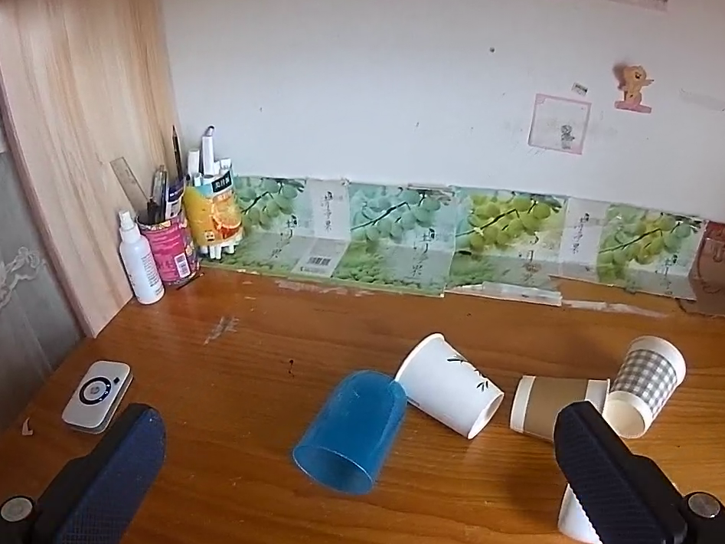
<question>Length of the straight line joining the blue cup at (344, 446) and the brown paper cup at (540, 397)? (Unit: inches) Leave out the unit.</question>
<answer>6.9</answer>
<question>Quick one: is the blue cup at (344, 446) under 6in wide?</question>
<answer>Yes.</answer>
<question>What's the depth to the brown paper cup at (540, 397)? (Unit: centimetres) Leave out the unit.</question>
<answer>38.1</answer>
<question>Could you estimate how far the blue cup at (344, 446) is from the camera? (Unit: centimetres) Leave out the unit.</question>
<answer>35.3</answer>
